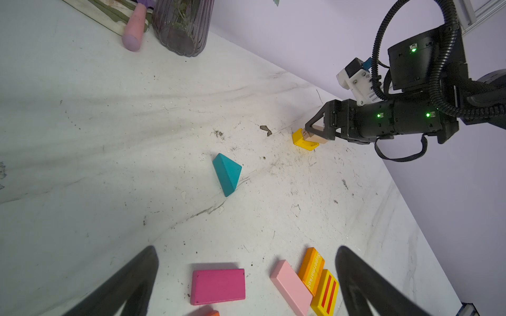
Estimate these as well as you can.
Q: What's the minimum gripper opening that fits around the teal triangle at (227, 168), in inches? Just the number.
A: 1.5
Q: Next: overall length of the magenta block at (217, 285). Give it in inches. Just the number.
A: 2.4
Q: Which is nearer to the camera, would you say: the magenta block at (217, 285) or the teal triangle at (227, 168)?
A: magenta block
